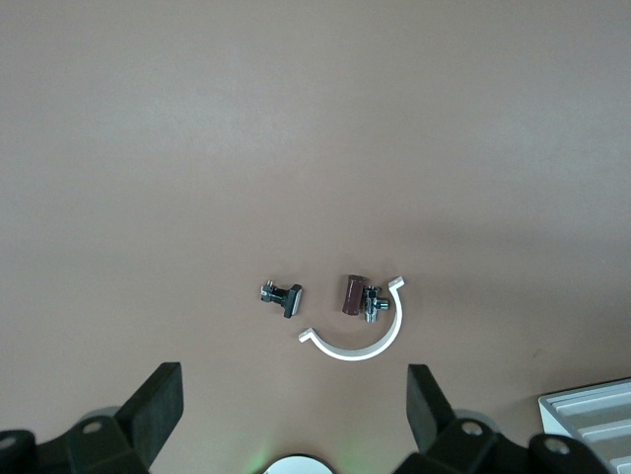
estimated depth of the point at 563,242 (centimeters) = 61.0
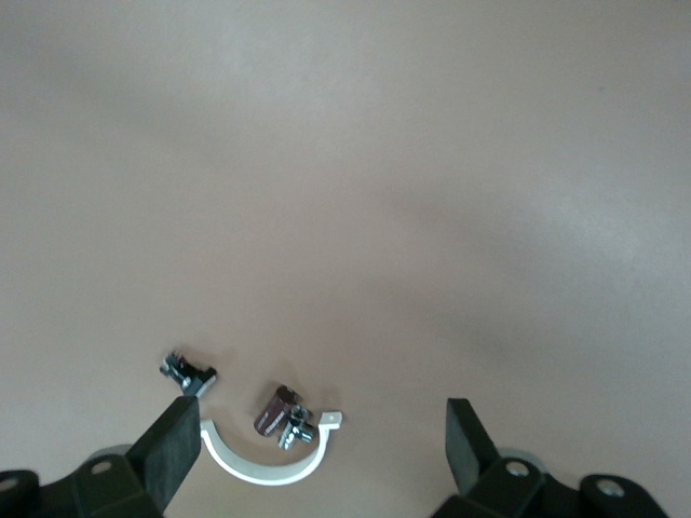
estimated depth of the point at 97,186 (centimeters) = 47.0
